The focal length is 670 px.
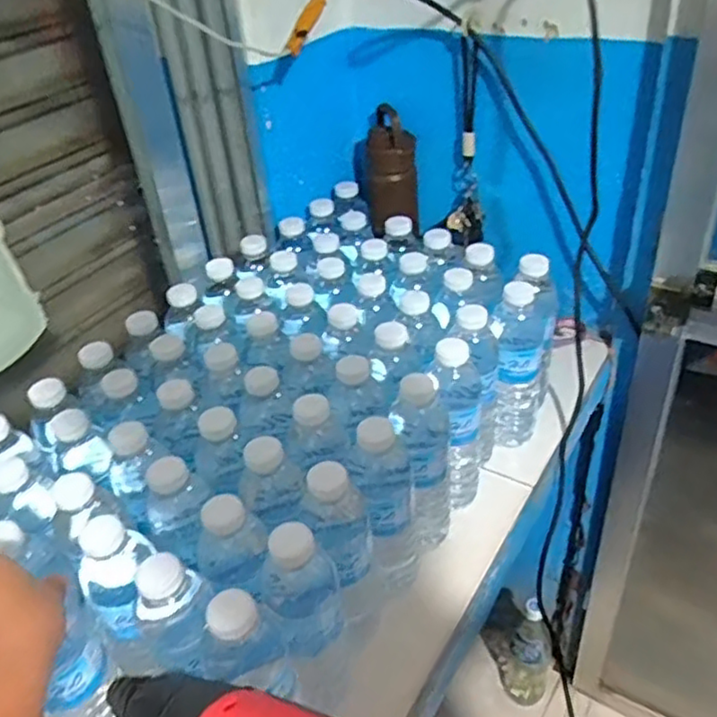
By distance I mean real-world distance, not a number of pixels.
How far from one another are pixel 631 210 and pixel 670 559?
112.5cm

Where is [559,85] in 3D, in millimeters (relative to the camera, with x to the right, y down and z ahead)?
(233, -317, 780)

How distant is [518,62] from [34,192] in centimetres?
74.7

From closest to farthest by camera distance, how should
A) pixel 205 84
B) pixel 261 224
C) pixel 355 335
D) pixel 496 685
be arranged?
1. pixel 355 335
2. pixel 205 84
3. pixel 261 224
4. pixel 496 685

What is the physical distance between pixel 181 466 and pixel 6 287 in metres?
0.248

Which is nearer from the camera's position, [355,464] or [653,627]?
[355,464]

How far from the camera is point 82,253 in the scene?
0.947 metres

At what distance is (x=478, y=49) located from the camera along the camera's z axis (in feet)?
2.671

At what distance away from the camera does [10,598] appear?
15.64 inches

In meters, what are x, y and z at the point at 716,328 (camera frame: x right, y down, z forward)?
(0.417, -0.035, 0.782)

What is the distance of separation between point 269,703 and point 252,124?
26.45 inches

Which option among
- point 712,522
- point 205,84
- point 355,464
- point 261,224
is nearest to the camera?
point 355,464

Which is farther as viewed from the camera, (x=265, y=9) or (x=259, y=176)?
(x=259, y=176)

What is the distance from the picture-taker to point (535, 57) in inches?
30.67

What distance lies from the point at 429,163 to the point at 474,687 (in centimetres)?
108.0

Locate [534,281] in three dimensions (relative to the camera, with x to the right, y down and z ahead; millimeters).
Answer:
(195, -85, 747)

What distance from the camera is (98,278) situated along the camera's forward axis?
38.14 inches

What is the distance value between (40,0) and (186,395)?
59.7 cm

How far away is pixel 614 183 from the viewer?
0.816m

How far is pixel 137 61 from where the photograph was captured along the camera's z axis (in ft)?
2.152

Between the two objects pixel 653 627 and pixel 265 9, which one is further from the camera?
pixel 653 627

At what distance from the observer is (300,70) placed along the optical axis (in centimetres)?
93.8

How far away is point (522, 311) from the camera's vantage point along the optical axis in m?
0.702
